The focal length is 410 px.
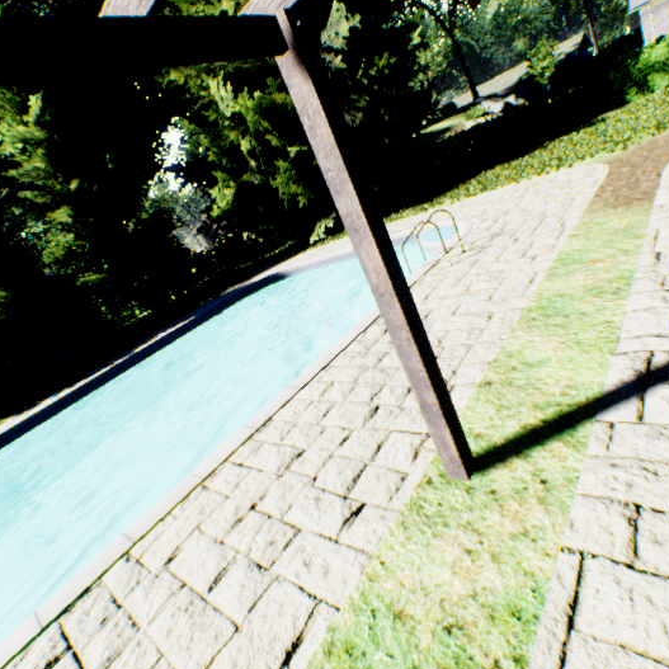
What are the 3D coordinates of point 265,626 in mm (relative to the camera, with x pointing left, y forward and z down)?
(428, 2514, 1800)

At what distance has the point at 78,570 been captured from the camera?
825 cm

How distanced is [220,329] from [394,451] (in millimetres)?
13336

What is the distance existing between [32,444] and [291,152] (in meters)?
14.0

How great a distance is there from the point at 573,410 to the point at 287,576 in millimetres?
2400

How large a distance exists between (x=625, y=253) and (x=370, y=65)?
52.6ft

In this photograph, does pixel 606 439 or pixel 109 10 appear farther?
pixel 606 439

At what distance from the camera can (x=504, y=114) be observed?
70.1 ft

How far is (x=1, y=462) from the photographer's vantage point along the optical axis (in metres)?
10.7

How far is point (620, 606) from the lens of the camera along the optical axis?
1.92 m

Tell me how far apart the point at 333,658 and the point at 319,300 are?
14752 mm

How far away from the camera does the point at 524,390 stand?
141 inches

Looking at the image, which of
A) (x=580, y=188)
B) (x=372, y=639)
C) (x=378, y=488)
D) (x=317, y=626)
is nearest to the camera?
(x=372, y=639)

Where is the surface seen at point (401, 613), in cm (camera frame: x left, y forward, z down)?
(-37, 227, 153)

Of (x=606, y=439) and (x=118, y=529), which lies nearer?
(x=606, y=439)

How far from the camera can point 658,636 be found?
1773mm

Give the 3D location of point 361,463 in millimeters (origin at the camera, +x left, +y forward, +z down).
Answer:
(-224, 3551, 1120)

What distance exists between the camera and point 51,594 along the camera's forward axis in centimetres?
793

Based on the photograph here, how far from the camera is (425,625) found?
2171mm

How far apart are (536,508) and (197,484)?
3.24m

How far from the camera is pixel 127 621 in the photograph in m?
2.99

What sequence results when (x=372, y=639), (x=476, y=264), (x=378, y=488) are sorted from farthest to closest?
(x=476, y=264) > (x=378, y=488) > (x=372, y=639)

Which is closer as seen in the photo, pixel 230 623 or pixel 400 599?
pixel 400 599
